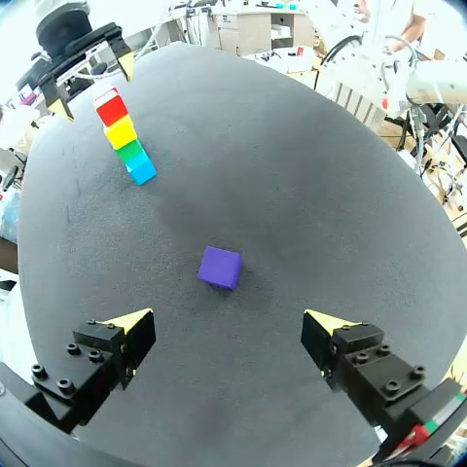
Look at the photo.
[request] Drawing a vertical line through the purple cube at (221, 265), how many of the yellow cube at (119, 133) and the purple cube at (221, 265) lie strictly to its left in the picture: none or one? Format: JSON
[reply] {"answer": "one"}
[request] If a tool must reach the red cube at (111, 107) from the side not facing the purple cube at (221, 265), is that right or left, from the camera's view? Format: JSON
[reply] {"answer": "left"}
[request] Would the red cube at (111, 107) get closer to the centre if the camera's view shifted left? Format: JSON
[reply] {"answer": "yes"}
